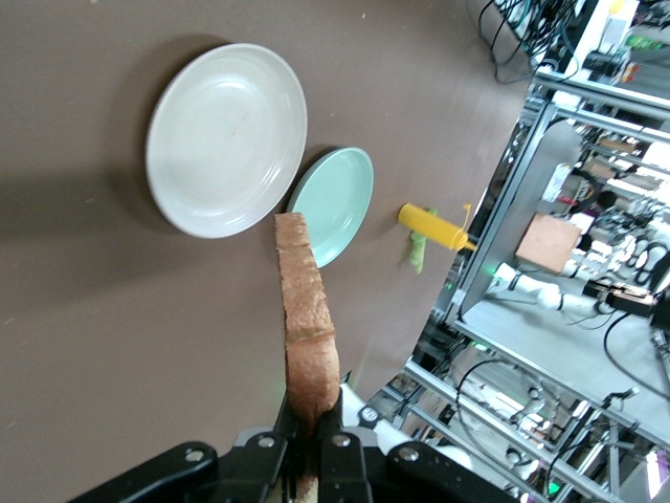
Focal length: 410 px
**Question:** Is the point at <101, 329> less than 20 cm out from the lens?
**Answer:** no

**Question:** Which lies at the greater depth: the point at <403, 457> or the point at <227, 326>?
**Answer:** the point at <227, 326>

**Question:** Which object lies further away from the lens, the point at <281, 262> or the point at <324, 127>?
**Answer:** the point at <324, 127>

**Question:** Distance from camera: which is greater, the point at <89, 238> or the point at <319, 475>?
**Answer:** the point at <89, 238>

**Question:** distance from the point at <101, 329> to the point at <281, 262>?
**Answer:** 33 cm

